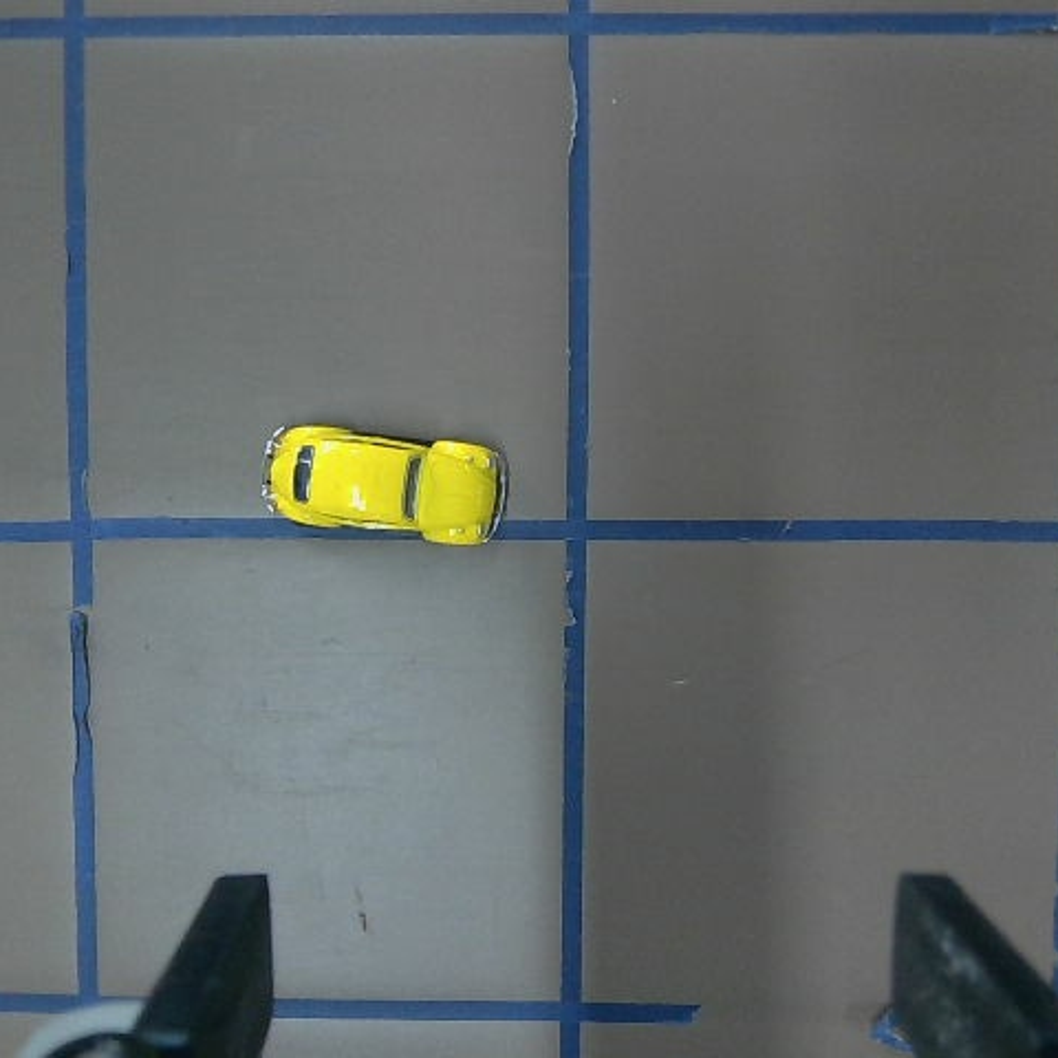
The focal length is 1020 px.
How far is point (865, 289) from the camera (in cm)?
48.7
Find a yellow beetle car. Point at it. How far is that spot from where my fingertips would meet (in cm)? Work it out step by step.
Where the fingertips would meet: pixel (574, 899), depth ≈ 16.0 cm
Yellow beetle car: pixel (329, 474), depth ≈ 45.9 cm
Ahead = object depth − fingertip depth = 45.9 − 16.0 = 29.9 cm
Right of the fingertips ≈ -8.7 cm
Down from the fingertips ≈ -8.4 cm
Total distance = √(ahead² + right² + down²) = √(29.9² + (-8.7)² + (-8.4)²) = 32.3 cm
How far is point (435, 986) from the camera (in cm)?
50.8
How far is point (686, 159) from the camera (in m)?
0.486
